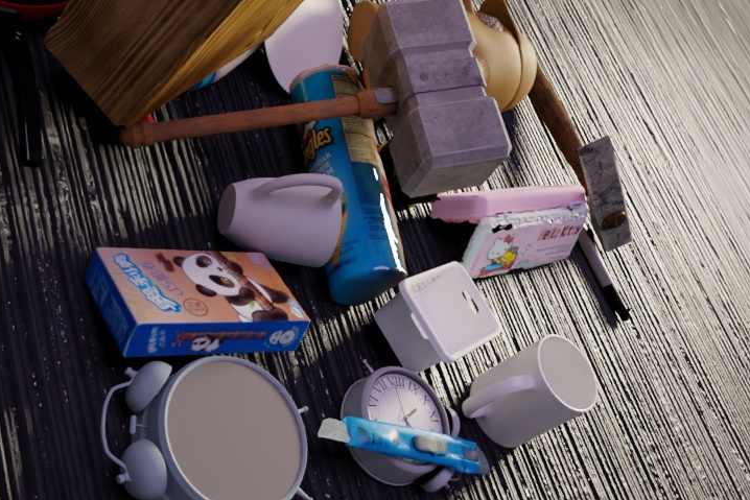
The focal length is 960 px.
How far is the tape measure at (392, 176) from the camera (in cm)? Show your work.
Edges: (379, 145), (429, 203)
Physical size parallel to the image plane ≈ 7.5 cm
Size in pixels = sqrt((429 - 379)^2 + (203 - 145)^2) = 77 px
Depth = focal length * physical size / size in pixels = 960 * 7.5 / 77 = 93.5 cm
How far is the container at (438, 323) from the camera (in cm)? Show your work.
Edges: (388, 345), (480, 291)
Physical size parallel to the image plane ≈ 9.6 cm
Size in pixels = sqrt((480 - 388)^2 + (345 - 291)^2) = 107 px
Depth = focal length * physical size / size in pixels = 960 * 9.6 / 107 = 86.1 cm
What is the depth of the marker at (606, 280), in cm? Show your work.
Edges: (581, 231), (624, 321)
Physical size parallel to the image plane ≈ 11.7 cm
Size in pixels = sqrt((624 - 581)^2 + (321 - 231)^2) = 100 px
Depth = focal length * physical size / size in pixels = 960 * 11.7 / 100 = 112.3 cm
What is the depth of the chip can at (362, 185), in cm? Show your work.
Edges: (323, 66), (370, 300)
Physical size parallel to the image plane ≈ 22.4 cm
Size in pixels = sqrt((370 - 323)^2 + (300 - 66)^2) = 239 px
Depth = focal length * physical size / size in pixels = 960 * 22.4 / 239 = 90.0 cm
